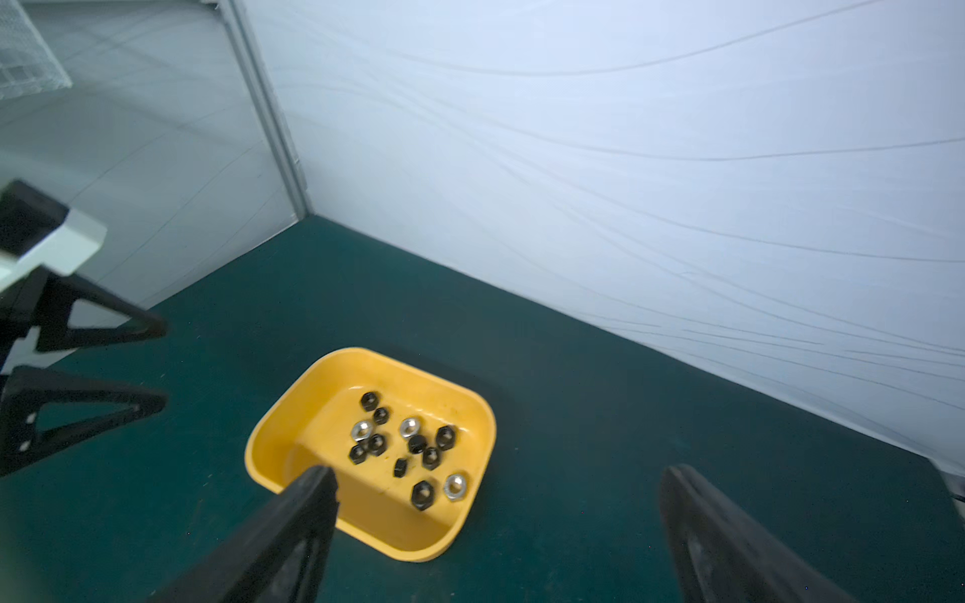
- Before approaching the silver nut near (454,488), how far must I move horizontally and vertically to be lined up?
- Left: 4.8 cm, down: 27.7 cm.
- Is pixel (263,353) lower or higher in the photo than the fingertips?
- Higher.
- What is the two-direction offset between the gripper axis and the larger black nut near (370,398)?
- Left: 17.4 cm, down: 24.3 cm.
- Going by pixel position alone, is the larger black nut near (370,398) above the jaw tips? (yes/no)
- Yes.
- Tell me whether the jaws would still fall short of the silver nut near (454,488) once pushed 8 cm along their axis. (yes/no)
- Yes.
